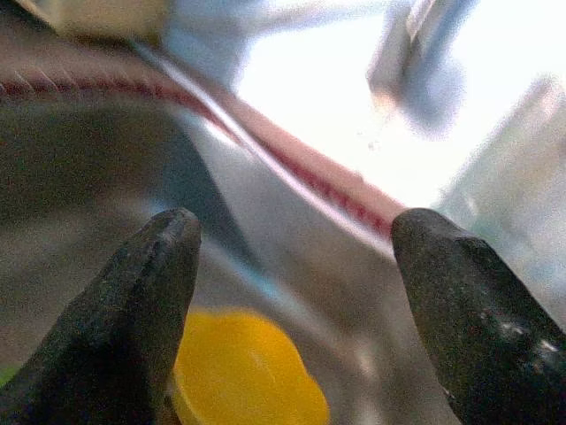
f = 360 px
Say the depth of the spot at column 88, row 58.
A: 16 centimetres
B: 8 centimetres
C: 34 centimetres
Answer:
C: 34 centimetres
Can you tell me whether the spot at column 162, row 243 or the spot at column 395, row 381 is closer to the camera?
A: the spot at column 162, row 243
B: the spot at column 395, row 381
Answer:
A: the spot at column 162, row 243
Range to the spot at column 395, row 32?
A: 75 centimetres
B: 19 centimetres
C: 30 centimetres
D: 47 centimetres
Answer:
C: 30 centimetres
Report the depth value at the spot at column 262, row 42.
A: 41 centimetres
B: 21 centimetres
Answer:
A: 41 centimetres
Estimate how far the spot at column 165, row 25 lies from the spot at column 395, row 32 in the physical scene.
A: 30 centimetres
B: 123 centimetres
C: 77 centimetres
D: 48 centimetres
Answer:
A: 30 centimetres
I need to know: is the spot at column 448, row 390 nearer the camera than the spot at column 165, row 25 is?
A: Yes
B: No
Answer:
A: Yes
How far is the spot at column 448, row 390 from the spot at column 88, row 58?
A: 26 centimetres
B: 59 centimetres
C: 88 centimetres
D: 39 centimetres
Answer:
D: 39 centimetres
